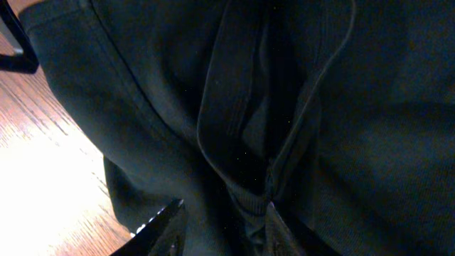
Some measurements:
Query: Up or down, in the image from the gripper's camera, to point the fingers at the black garment at (x=323, y=77)?
Result: Up
Query: How far forward must the end effector still travel before its fingertips draw even with the black garment at (x=323, y=77) (metres)? Roughly is fine.
Result: About 0.06 m
Query: Do I correct left or right to get aligned with the black garment at (x=323, y=77)?
Result: Right
